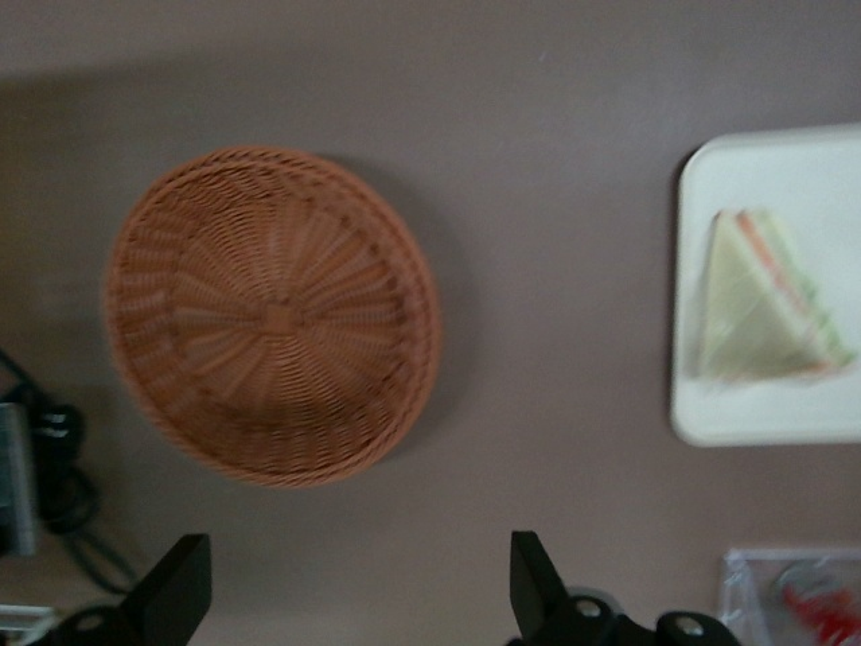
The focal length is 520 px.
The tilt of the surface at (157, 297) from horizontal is 40°.
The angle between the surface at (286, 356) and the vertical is 88°.
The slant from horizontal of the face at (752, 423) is 1°.
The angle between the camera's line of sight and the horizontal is 78°.
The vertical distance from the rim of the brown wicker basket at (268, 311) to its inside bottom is 4.5 cm.
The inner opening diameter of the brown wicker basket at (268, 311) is 27.0 cm.
